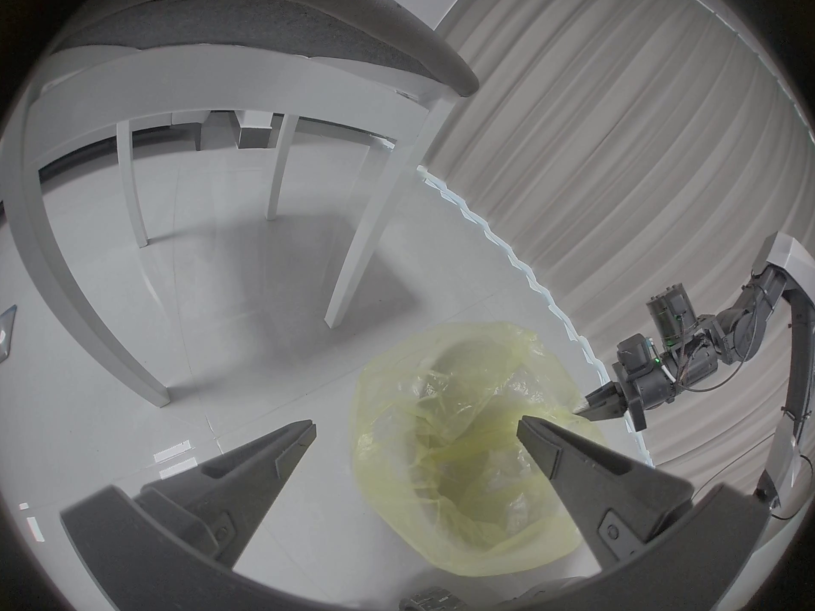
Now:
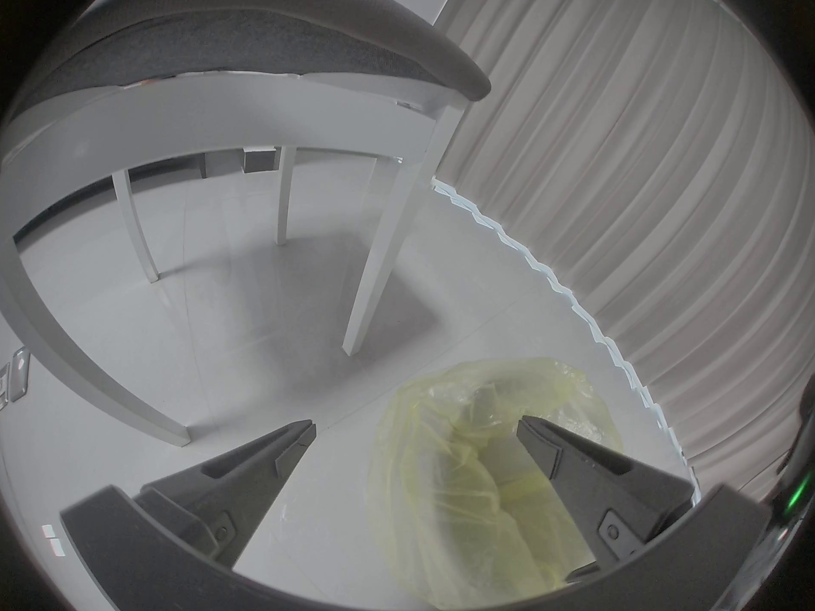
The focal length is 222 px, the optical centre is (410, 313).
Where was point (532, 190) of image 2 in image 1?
[520, 190]
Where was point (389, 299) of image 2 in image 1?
[372, 279]
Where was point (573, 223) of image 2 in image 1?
[556, 225]
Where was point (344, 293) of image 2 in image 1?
[329, 270]
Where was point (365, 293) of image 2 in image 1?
[351, 264]
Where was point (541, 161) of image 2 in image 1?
[532, 163]
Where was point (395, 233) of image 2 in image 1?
[383, 208]
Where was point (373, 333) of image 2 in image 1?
[354, 310]
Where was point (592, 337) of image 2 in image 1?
[566, 335]
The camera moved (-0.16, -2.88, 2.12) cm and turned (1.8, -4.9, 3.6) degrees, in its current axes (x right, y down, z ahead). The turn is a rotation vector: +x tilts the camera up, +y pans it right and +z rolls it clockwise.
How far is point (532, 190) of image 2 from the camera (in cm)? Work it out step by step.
Match in image 1: (520, 190)
Lens distortion: too large to triangulate
Depth ≈ 108.9 cm
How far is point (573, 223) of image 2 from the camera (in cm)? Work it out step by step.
Match in image 1: (556, 225)
Lens distortion: too large to triangulate
Depth ≈ 98.1 cm
